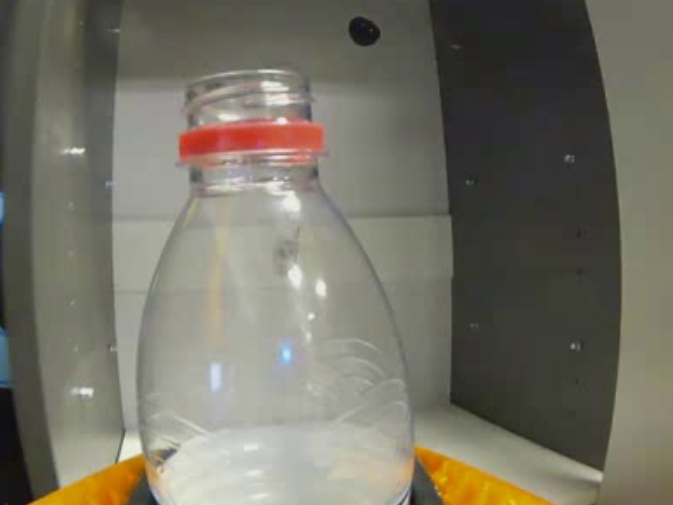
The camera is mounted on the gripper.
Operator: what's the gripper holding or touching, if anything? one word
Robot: bottle
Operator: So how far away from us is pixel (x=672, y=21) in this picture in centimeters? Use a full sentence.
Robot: Pixel (x=672, y=21) appears at a camera distance of 24.4 cm.
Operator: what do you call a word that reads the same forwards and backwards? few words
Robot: a palindrome
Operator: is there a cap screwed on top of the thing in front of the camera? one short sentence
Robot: No, the top is uncapped.
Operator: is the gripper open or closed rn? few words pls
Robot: closed around an object
